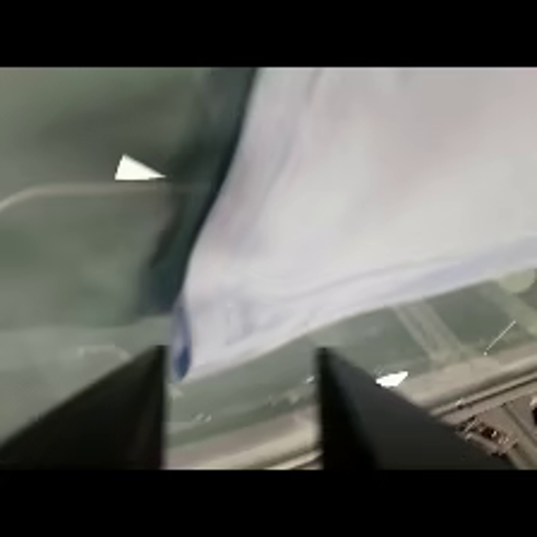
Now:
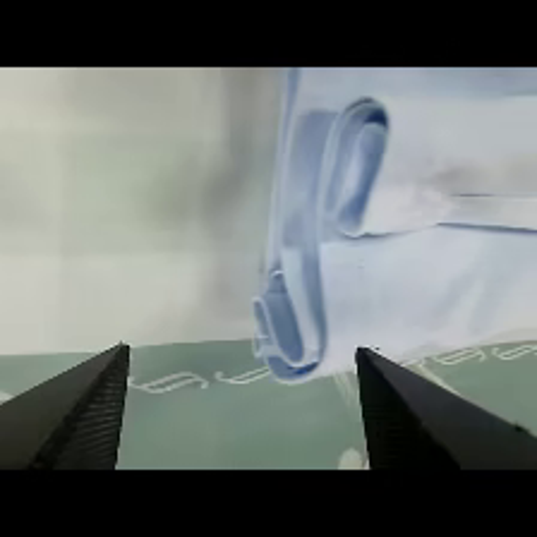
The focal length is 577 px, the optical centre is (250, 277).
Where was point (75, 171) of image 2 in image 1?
out of view
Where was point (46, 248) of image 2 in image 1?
out of view
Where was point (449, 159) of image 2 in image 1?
out of view
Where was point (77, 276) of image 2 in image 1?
out of view
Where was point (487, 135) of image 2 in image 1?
out of view
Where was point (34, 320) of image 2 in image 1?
out of view
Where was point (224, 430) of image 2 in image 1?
out of view
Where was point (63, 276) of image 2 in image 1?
out of view
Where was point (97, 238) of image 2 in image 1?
out of view
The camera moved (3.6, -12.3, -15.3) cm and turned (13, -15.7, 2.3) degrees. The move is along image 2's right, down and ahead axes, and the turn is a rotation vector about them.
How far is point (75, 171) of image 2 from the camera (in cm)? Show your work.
In image 1: out of view, so can't triangulate
Depth by eye ≈ 16.9 cm
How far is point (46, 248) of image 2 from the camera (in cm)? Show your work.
In image 1: out of view, so can't triangulate
Depth by eye ≈ 17.9 cm
